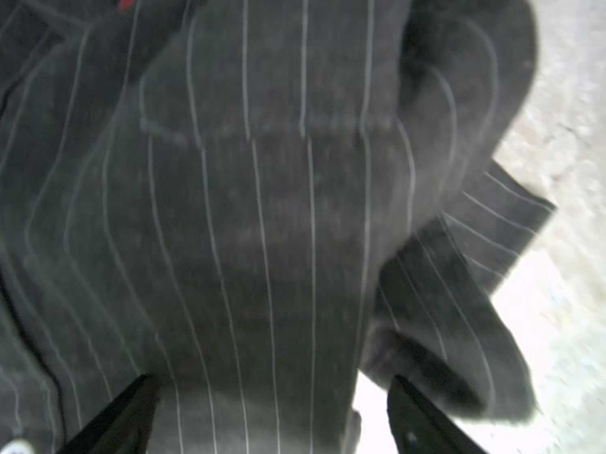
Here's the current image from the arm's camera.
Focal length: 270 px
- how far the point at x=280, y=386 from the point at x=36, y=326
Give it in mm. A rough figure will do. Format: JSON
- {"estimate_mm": 81}
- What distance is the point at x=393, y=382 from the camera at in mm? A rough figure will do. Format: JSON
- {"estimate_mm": 93}
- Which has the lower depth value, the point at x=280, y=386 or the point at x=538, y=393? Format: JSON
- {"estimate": "point at x=280, y=386"}
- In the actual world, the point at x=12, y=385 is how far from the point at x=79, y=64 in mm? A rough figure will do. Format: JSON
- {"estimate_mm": 103}
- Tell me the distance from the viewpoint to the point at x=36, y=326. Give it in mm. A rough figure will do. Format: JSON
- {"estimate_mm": 78}
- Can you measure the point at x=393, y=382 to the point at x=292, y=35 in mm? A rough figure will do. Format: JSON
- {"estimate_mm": 97}
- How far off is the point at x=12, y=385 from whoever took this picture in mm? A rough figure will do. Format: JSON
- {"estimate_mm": 82}
